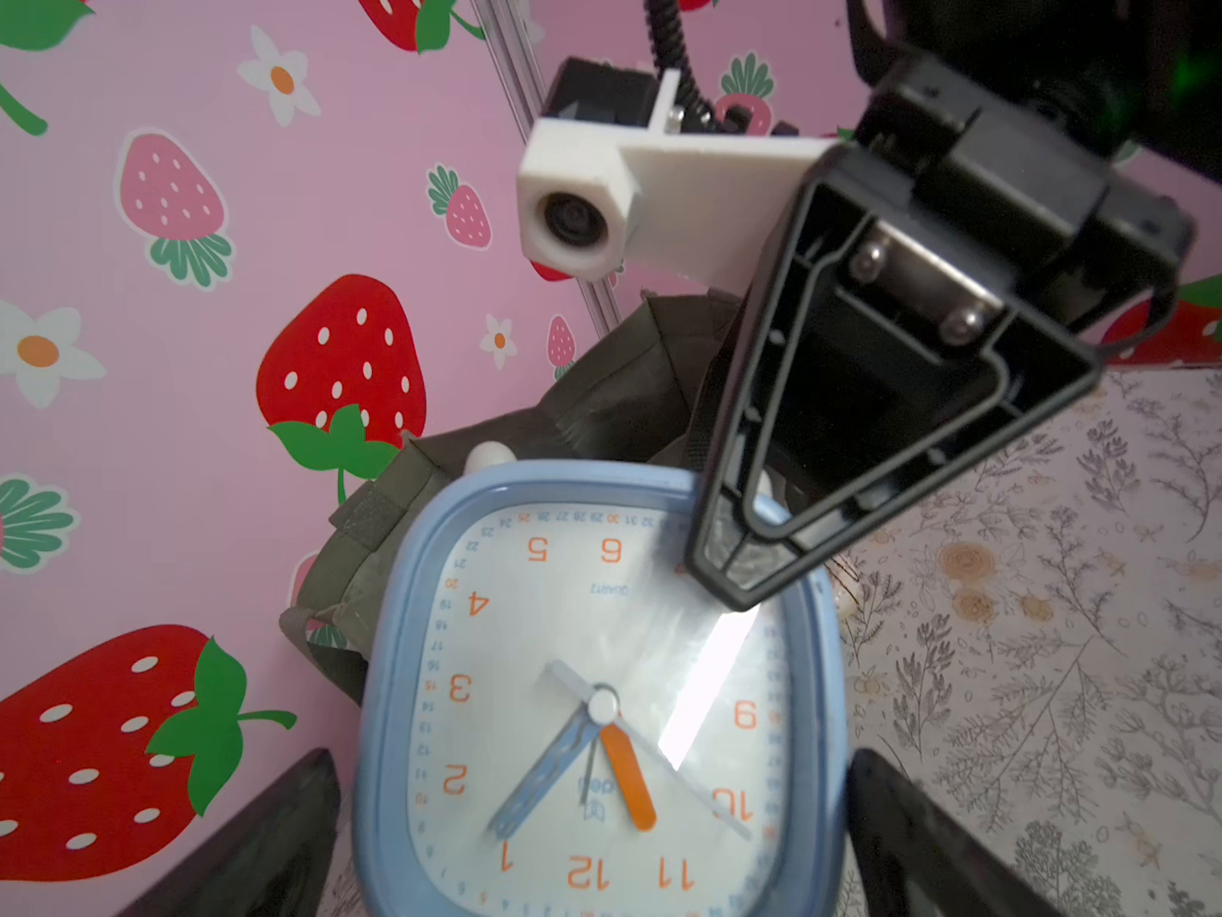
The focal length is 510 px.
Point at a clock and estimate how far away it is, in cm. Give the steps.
Location: (598, 674)
Opposite edges: (366, 679), (844, 679)
Size in pixels = 844 - 366 = 478 px
True size ≈ 9.4 cm
Distance = focal length · true size / size in pixels = 510 · 9.4 / 478 = 10.0 cm
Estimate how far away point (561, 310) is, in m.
0.745
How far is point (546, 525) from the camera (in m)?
0.118
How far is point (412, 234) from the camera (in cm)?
54.4
